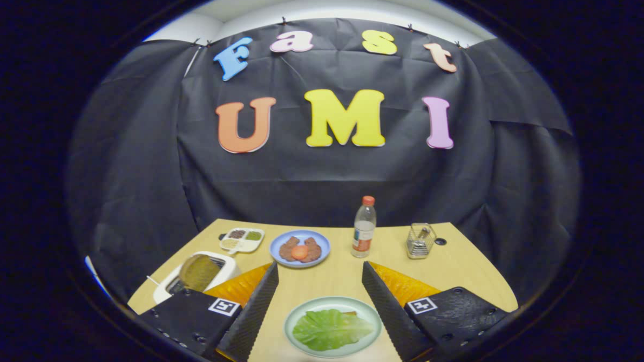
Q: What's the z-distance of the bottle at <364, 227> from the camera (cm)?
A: That's 47.2 centimetres.
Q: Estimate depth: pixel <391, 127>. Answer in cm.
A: Its depth is about 71.7 centimetres.
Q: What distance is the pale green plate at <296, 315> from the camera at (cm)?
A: Roughly 25.8 centimetres from the viewpoint.
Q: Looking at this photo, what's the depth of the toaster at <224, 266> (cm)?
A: Roughly 25.3 centimetres.
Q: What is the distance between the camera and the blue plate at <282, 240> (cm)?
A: 58.1 centimetres.
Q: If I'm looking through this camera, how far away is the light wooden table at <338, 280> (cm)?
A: Maybe 40.3 centimetres.
